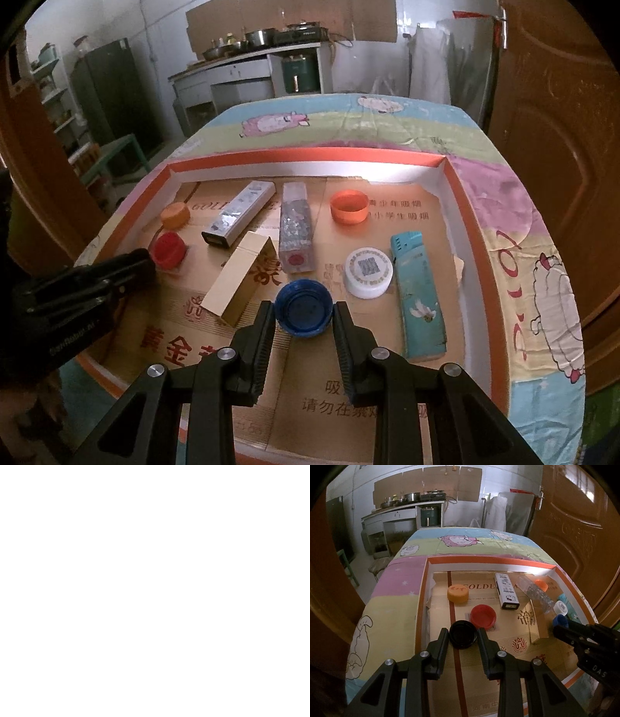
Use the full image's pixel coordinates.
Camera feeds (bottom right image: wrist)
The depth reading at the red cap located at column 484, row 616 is 135 millimetres.
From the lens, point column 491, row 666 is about 69 millimetres away.
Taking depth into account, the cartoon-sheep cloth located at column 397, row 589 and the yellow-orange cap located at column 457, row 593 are 106 millimetres apart.
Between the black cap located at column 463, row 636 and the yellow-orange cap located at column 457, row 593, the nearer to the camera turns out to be the black cap.
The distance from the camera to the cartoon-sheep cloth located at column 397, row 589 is 176 millimetres.
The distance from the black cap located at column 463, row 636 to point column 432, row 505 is 1617 millimetres.
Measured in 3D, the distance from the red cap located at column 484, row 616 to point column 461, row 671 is 66 millimetres.
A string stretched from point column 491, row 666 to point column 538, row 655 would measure 96 millimetres.
